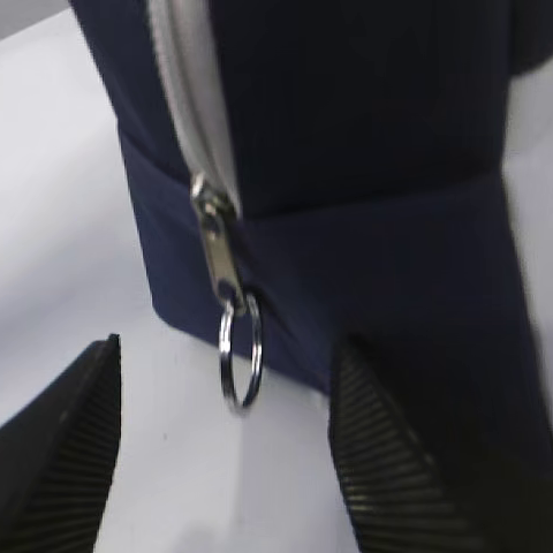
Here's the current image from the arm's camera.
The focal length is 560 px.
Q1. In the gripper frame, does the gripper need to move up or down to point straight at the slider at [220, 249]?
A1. up

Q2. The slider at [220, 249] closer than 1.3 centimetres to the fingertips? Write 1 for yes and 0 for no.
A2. 0

